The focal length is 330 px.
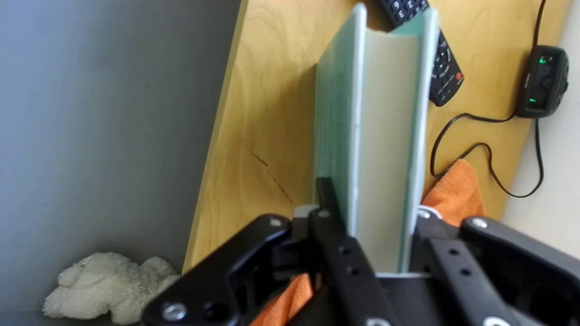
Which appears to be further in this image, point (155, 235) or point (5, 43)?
point (155, 235)

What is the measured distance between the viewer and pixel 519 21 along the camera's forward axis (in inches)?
17.96

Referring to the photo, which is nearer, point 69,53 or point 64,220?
point 69,53

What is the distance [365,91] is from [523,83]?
484 millimetres

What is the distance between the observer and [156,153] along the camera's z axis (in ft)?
1.632

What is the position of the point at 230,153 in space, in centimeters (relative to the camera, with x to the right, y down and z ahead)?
(-5.7, -1.0, 30.6)

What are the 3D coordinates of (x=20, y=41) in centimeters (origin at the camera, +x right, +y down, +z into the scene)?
(-32.5, -14.7, 39.7)

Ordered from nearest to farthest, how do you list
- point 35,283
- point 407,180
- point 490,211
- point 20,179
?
point 407,180
point 20,179
point 35,283
point 490,211

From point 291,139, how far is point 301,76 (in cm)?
6.2

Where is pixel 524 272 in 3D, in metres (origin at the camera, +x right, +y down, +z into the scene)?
(0.071, 0.033, 0.101)

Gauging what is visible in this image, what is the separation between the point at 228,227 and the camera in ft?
1.051

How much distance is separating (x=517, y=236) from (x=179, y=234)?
19.92 inches

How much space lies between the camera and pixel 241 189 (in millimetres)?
319

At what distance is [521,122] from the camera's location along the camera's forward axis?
0.508 meters

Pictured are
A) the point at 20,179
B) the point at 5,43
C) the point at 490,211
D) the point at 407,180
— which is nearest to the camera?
the point at 407,180

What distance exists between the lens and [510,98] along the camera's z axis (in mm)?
482

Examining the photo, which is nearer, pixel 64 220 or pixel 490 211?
pixel 64 220

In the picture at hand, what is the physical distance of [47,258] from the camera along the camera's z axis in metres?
0.457

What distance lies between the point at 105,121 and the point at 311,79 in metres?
0.306

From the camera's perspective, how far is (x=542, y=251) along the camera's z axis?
10.4 centimetres

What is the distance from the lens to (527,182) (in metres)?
0.526

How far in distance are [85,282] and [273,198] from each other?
291 millimetres

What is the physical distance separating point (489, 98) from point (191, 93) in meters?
0.427
